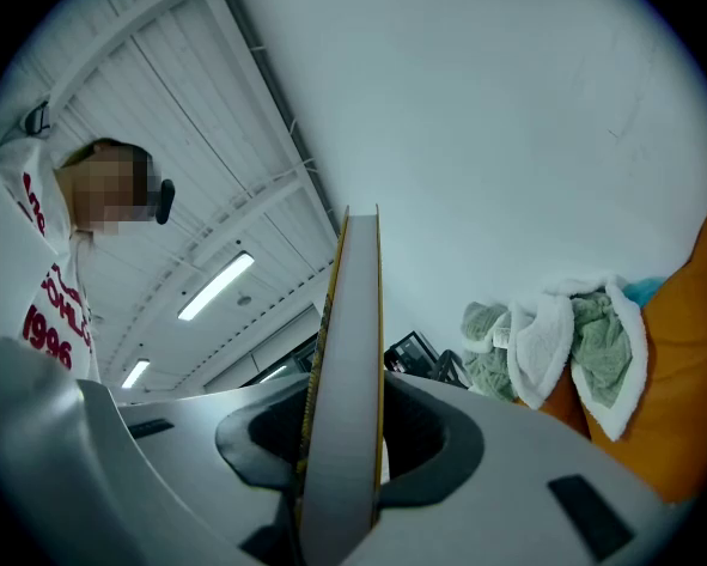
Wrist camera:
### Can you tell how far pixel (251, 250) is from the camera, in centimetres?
Roughly 207.7 centimetres.

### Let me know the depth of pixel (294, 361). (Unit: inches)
Maybe 123.2 inches.

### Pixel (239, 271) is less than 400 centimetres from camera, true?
Yes

